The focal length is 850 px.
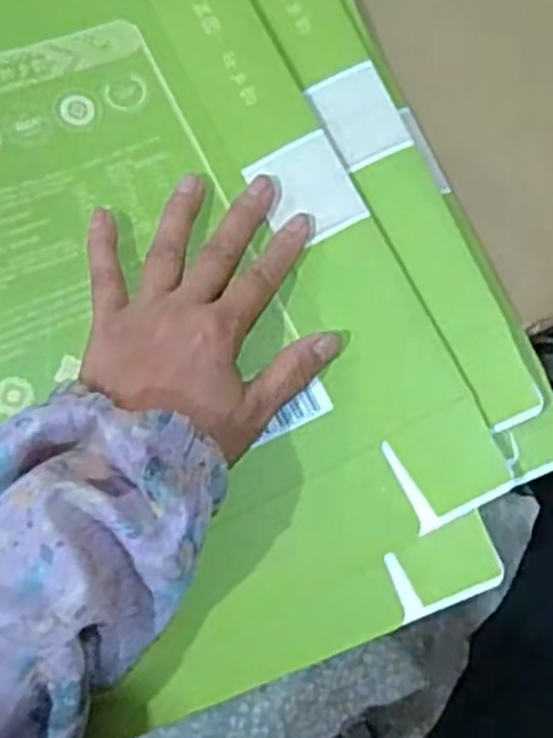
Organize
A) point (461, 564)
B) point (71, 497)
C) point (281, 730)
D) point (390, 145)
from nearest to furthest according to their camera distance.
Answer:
point (71, 497), point (461, 564), point (390, 145), point (281, 730)

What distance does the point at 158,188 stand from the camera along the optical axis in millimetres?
445

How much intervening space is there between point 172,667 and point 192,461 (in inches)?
3.95

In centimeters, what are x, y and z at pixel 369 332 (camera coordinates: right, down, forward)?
(4.6, -1.8, 42.1)

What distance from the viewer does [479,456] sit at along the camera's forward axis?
1.329 ft

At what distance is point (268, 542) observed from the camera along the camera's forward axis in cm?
40.0

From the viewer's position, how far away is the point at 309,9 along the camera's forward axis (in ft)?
1.53

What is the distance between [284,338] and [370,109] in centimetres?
13.6

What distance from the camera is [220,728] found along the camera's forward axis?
106.7cm

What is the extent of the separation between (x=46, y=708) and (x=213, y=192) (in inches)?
10.12

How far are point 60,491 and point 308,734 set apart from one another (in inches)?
33.53

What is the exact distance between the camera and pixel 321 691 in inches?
42.52

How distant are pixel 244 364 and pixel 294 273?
0.05m

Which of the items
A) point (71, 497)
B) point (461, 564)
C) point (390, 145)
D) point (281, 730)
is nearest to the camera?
point (71, 497)

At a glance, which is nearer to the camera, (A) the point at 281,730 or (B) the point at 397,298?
(B) the point at 397,298

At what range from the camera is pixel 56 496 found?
33.4 centimetres

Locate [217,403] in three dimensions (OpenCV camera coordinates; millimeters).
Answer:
(-26, 15, 378)

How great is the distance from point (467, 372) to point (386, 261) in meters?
0.07

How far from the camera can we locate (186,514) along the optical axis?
13.55 inches

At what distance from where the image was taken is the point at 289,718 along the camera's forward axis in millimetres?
1072

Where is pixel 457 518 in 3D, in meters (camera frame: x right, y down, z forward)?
(0.085, 0.070, 0.398)

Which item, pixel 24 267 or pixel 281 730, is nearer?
pixel 24 267

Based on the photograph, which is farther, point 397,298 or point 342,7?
point 342,7
